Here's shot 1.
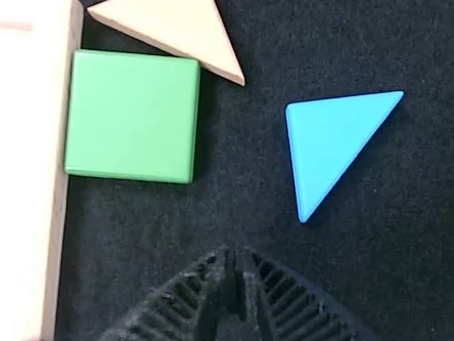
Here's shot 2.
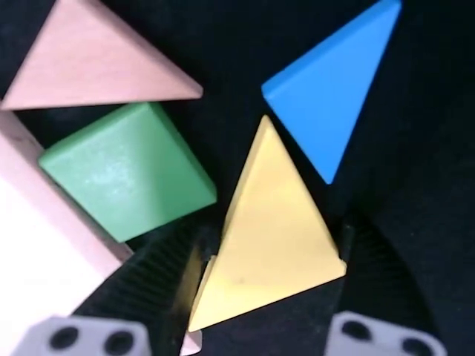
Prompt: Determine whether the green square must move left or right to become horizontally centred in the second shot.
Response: Right.

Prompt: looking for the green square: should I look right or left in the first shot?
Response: Left.

